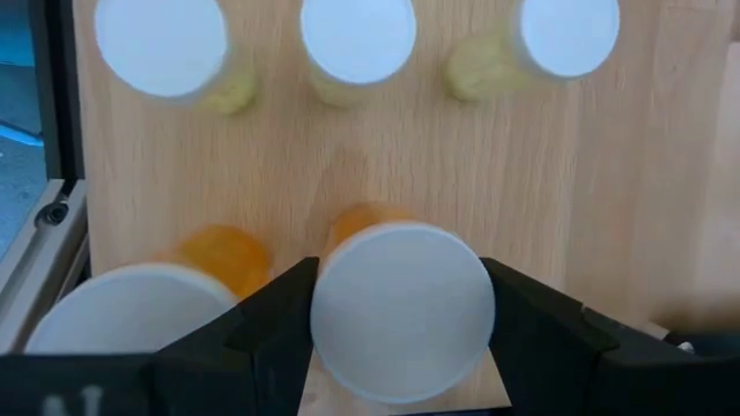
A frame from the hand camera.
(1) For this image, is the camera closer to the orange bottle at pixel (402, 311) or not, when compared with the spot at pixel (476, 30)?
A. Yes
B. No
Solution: A
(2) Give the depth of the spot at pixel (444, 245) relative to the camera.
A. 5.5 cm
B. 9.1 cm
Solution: B
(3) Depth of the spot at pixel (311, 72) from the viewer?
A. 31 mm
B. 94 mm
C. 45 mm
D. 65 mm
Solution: B
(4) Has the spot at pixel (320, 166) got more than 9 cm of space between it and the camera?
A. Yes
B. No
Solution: A
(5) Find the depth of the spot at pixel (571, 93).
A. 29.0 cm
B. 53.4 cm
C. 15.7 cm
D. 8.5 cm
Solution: C
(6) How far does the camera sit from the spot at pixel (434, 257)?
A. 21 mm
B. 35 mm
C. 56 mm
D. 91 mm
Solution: D
